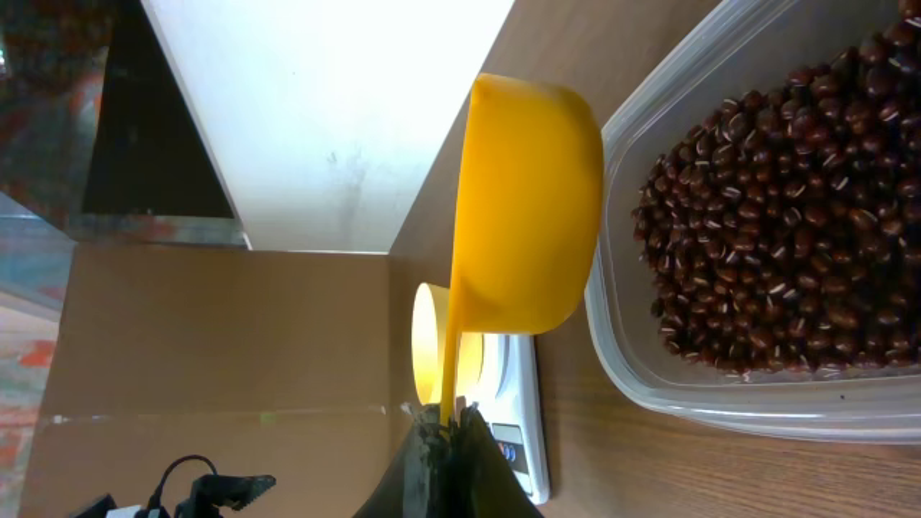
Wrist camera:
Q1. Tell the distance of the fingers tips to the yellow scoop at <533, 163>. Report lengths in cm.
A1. About 5.8 centimeters

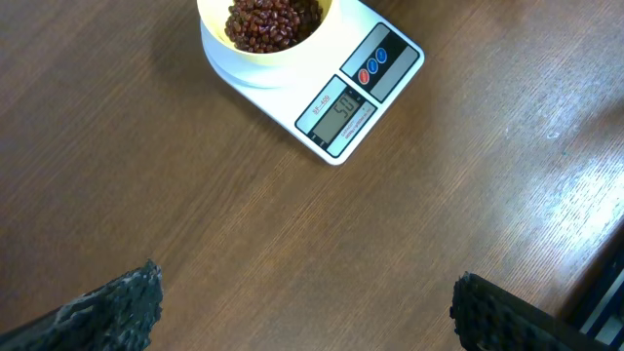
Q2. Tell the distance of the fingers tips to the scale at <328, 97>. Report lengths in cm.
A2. About 25.0 centimeters

